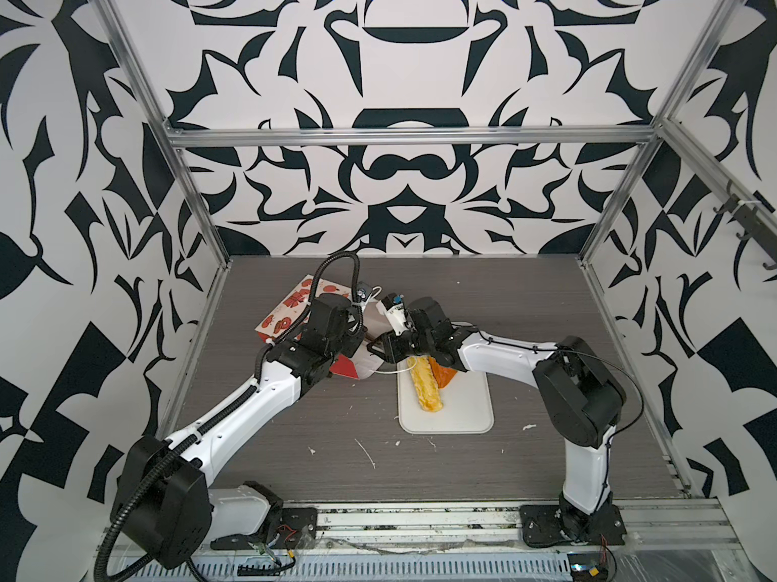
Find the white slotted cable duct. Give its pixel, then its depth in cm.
(212, 568), 71.3 cm
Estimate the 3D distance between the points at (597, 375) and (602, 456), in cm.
13.3
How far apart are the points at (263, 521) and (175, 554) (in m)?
0.237
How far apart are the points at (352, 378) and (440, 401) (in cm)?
21.4
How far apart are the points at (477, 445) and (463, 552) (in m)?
0.210
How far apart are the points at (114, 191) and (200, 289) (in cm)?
41.6
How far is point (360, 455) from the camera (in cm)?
84.7
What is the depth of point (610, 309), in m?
1.159
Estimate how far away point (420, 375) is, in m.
0.931
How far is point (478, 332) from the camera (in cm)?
70.0
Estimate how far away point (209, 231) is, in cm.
116.4
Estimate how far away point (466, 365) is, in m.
0.691
